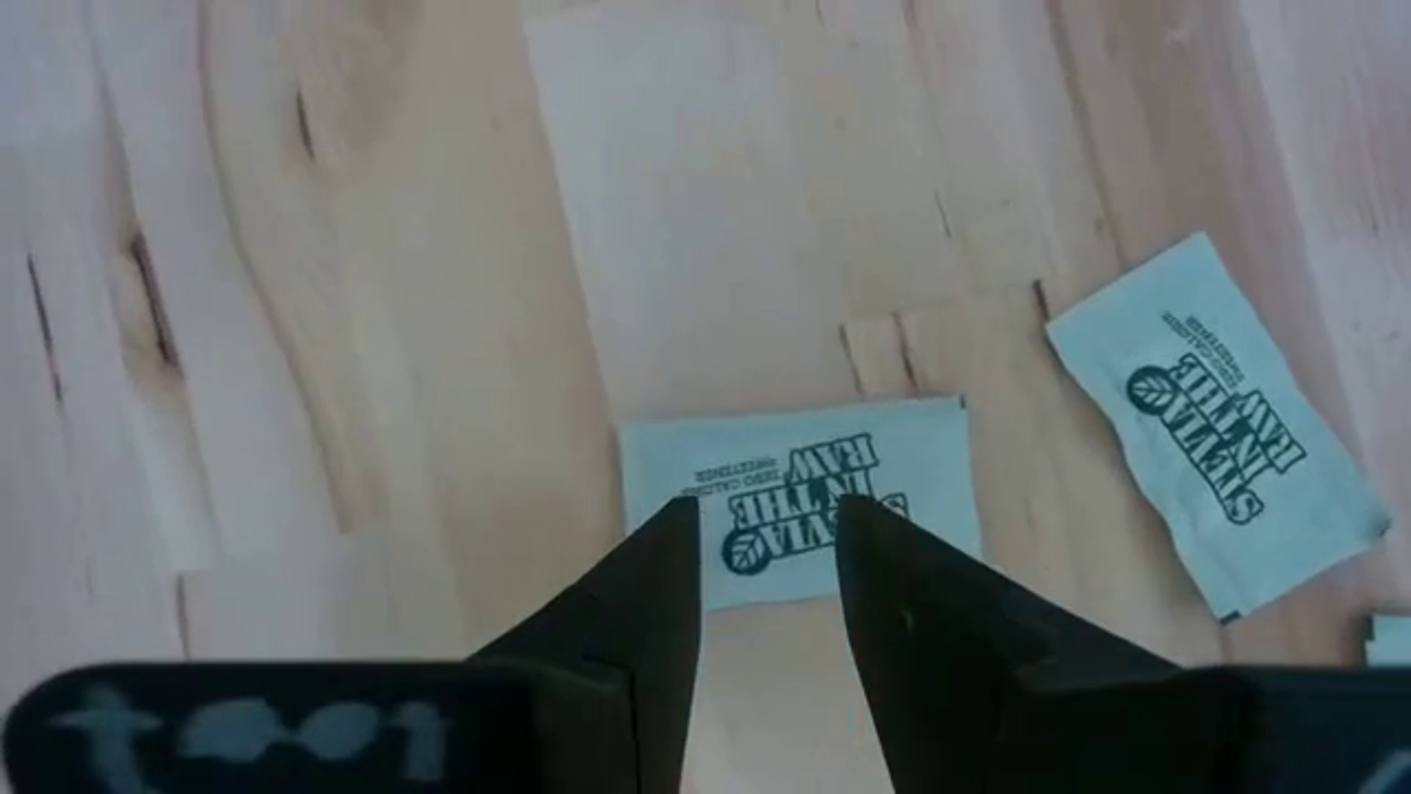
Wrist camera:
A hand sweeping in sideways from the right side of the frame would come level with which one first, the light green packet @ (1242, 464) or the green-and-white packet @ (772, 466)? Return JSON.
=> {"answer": "the light green packet"}
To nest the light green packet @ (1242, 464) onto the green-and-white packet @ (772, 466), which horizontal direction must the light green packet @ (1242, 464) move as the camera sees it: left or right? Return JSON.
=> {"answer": "left"}
